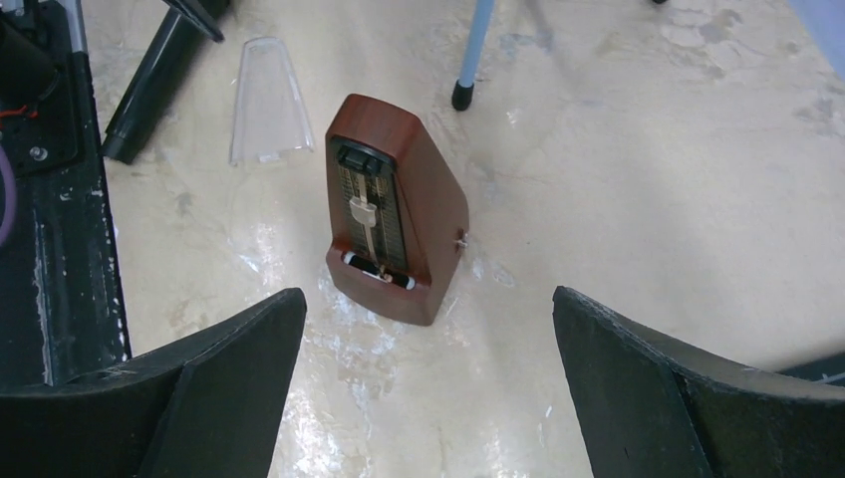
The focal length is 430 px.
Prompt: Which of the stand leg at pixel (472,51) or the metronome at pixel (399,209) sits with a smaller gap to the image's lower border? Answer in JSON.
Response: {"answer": "the metronome"}

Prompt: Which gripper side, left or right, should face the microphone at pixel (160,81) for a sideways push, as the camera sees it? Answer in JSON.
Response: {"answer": "left"}

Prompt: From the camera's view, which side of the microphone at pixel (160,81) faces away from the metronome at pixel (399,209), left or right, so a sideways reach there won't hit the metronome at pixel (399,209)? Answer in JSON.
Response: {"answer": "left"}

